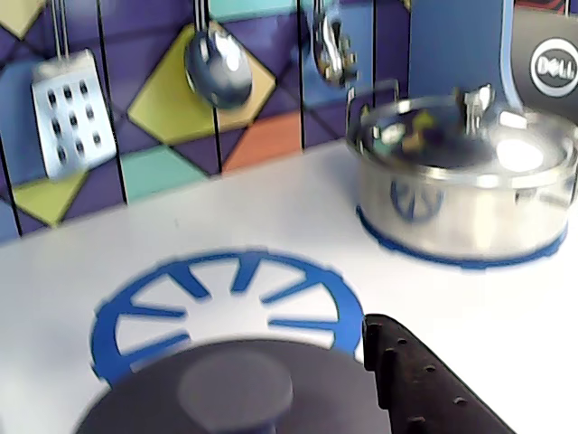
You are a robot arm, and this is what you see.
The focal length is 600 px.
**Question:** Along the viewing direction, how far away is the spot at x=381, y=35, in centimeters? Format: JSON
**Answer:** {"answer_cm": 36.5}

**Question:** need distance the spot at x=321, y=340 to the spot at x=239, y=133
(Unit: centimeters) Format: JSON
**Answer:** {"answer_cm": 16.5}

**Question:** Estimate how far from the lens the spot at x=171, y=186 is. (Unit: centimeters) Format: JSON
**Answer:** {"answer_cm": 31.9}

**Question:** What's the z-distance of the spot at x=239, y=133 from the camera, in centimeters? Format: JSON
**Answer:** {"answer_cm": 33.1}

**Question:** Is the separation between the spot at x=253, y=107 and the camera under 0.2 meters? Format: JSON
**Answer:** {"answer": false}

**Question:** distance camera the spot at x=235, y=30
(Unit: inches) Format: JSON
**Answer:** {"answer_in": 12.0}

